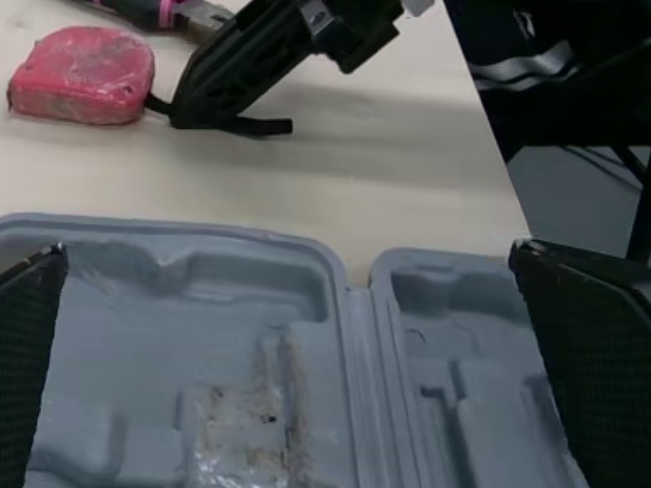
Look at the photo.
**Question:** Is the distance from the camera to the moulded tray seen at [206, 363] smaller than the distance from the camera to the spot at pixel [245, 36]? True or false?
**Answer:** True

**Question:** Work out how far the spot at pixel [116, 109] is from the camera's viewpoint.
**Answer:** 27.9 centimetres

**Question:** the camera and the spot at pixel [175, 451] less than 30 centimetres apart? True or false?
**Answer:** True

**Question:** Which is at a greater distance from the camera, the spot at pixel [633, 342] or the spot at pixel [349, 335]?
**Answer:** The spot at pixel [349, 335]

